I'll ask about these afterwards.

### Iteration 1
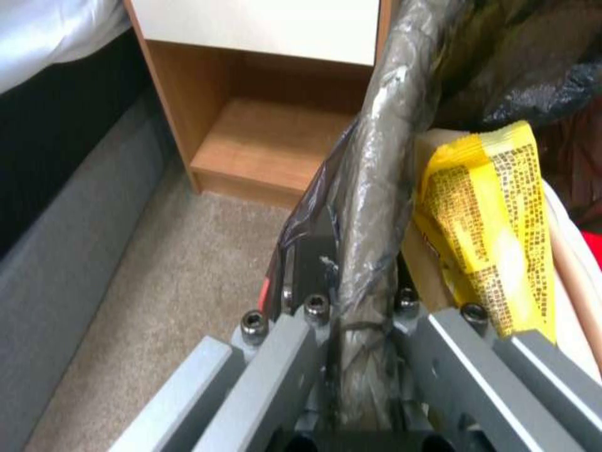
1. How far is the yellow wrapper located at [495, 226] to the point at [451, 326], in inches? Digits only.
3.7
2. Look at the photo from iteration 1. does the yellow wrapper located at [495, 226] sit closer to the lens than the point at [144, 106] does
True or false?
True.
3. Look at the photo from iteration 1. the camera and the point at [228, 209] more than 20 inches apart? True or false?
True.

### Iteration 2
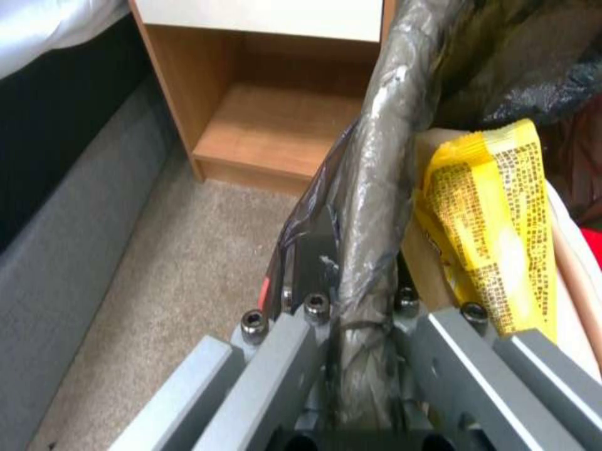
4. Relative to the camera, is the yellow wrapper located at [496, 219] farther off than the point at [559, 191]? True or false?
False.
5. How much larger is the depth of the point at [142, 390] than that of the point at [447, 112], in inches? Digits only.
11.9
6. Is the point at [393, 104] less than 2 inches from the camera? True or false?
False.
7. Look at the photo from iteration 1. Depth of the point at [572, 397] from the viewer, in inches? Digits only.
2.7
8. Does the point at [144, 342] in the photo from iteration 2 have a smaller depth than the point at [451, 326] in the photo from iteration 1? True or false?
False.
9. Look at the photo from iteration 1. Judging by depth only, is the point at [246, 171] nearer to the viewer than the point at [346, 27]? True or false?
False.
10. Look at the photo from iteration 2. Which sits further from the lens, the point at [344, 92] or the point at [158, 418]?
point at [344, 92]
